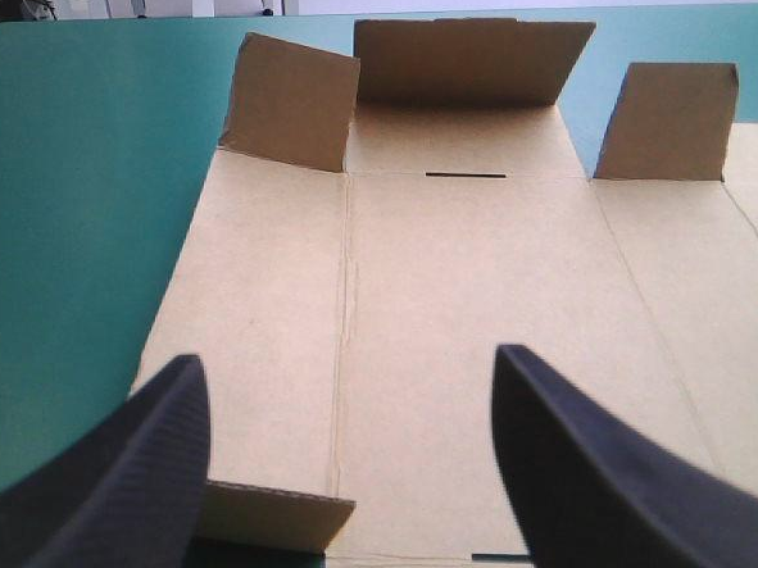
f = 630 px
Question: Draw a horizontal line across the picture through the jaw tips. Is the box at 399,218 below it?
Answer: no

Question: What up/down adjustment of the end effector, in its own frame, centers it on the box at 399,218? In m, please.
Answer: down by 0.079m

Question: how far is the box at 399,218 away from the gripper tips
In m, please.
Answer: 0.328m

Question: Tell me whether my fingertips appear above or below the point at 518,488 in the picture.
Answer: above

